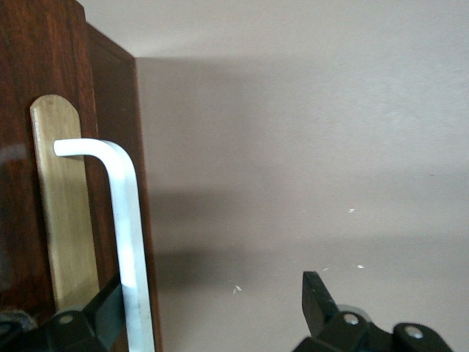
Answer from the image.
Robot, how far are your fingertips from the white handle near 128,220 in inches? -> 3
